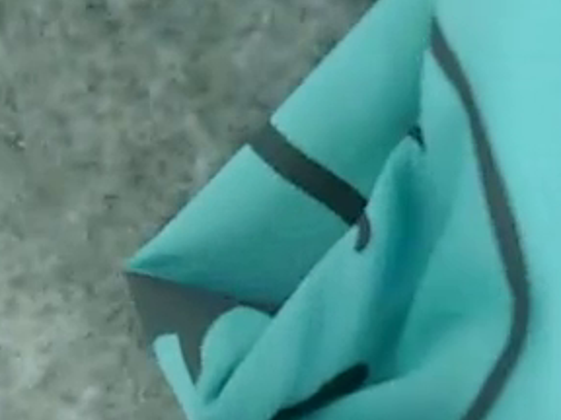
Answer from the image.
depth check: the spot at column 86, row 385 beyond the spot at column 386, row 325?
Answer:
Yes
How far away does the spot at column 30, row 148 sit from the point where this was shot? Roughly is fine.
Answer:
About 5 in
In this picture, how far from the camera is the spot at column 215, row 306? Roughly is fine.
Answer:
About 5 in
